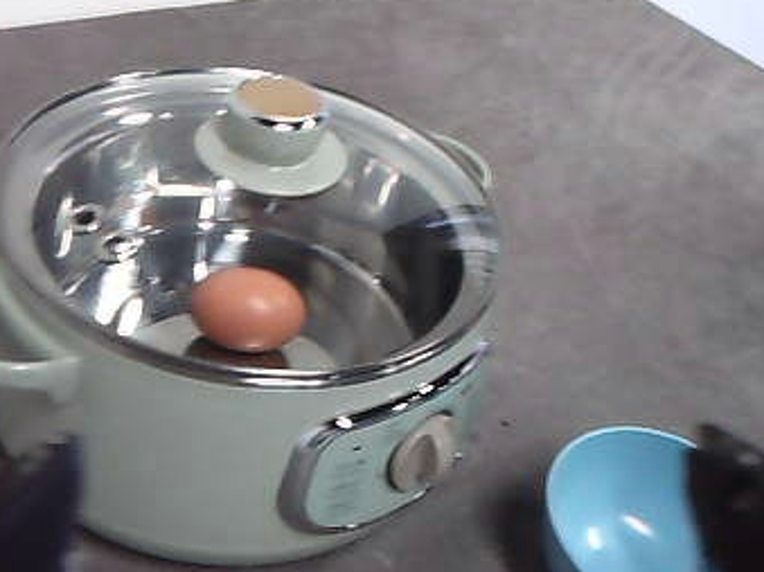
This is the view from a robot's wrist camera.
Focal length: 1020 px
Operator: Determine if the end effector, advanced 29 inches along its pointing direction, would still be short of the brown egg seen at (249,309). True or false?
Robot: false
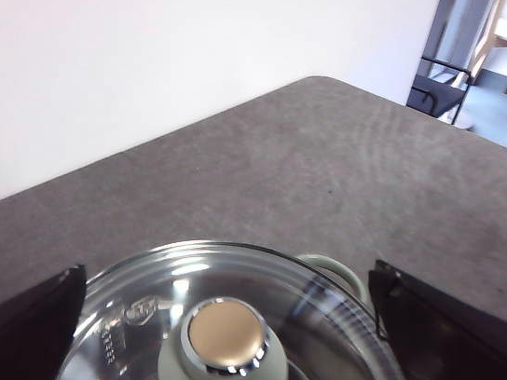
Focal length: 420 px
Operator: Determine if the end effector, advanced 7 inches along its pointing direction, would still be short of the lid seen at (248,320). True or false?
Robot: false
